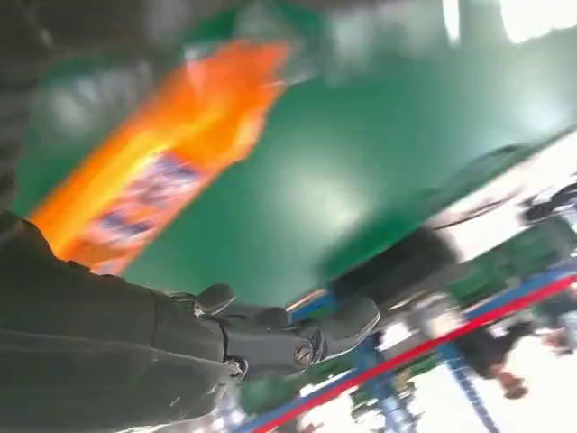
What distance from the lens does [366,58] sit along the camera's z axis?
0.369 m

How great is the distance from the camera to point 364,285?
87.3cm

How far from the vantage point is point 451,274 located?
83.4 centimetres

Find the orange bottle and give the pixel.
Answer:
[169, 153]

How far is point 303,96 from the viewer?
378mm

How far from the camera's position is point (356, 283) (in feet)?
2.891
